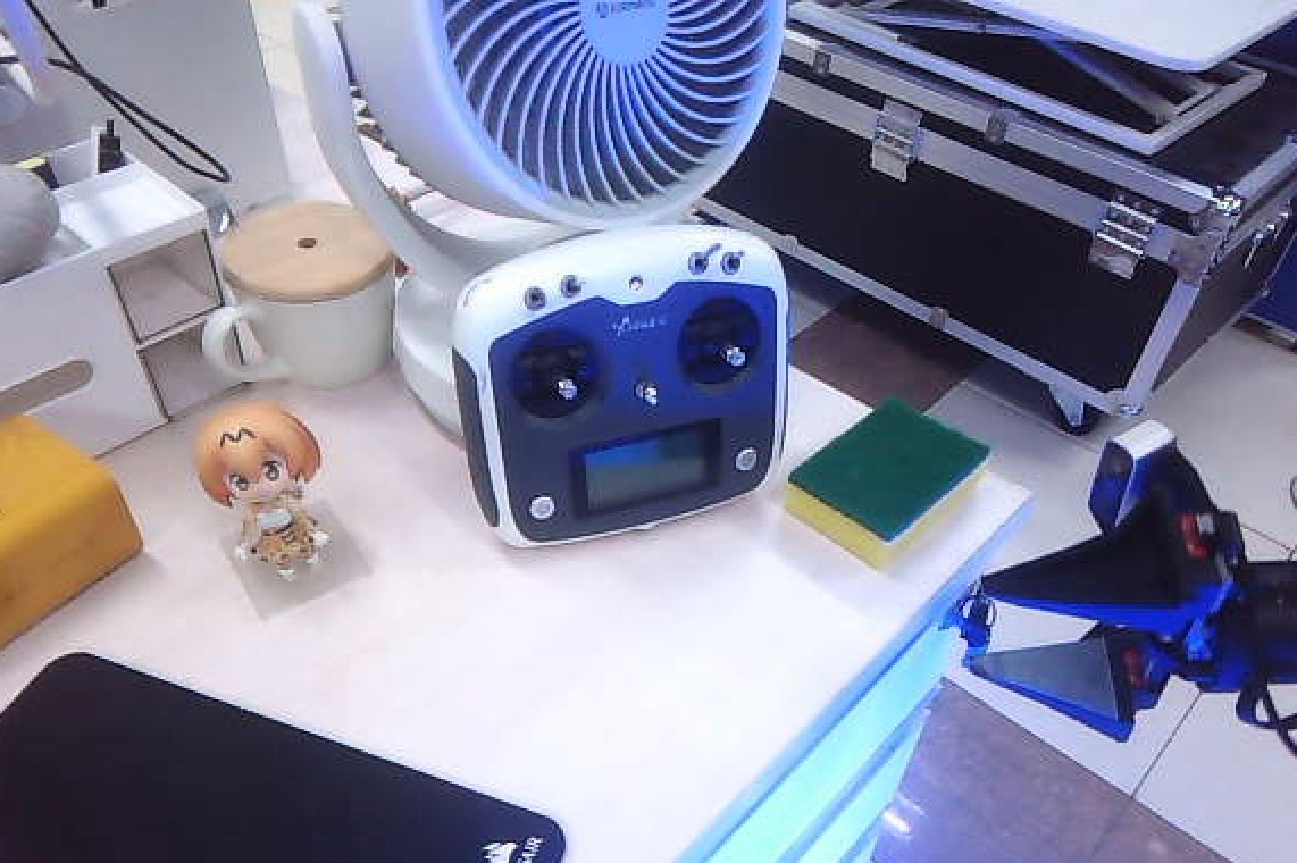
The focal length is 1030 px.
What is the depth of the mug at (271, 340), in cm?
60.9
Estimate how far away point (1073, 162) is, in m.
1.541
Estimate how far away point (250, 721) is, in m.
0.489
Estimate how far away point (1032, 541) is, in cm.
168.2
